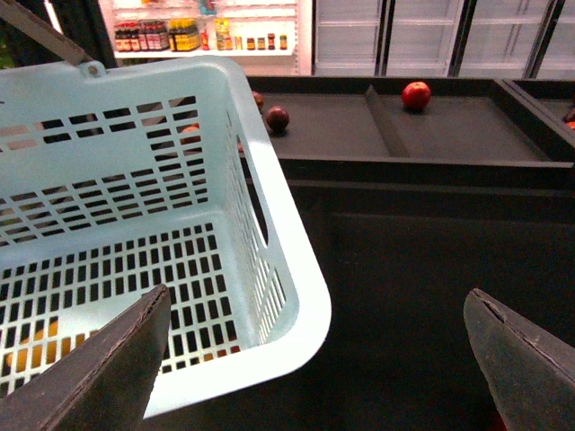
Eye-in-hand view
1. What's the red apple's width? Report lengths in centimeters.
9.7
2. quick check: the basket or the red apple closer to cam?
basket
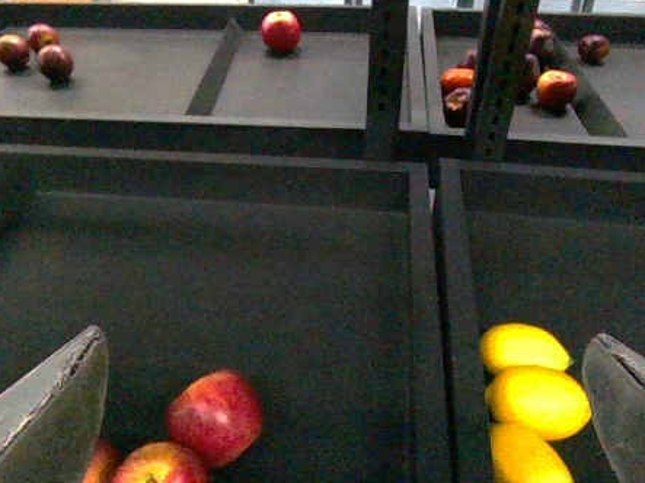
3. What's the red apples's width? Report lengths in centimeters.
7.7
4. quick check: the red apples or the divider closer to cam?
red apples
